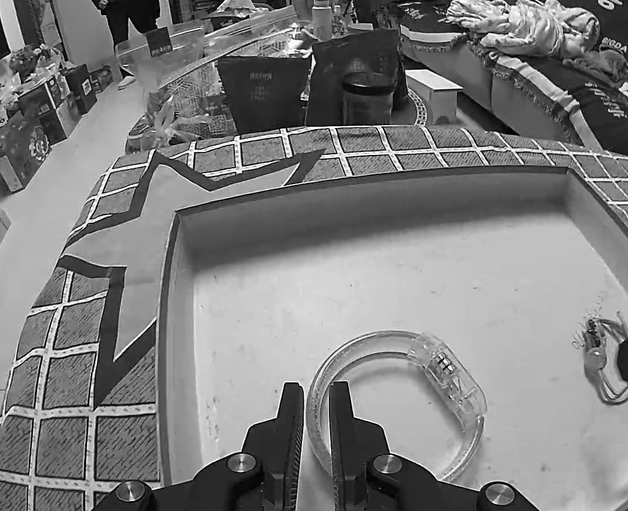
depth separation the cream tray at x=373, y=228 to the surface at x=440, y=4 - 164.6 centimetres
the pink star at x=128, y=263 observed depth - 21.8 centimetres
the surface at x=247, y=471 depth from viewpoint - 6.6 centimetres
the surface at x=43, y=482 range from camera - 11.7 centimetres
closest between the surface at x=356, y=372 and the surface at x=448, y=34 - the surface at x=356, y=372
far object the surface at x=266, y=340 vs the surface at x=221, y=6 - the surface at x=221, y=6
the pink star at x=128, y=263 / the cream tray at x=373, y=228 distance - 16.2 centimetres
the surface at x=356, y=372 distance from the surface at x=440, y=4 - 257.4 centimetres
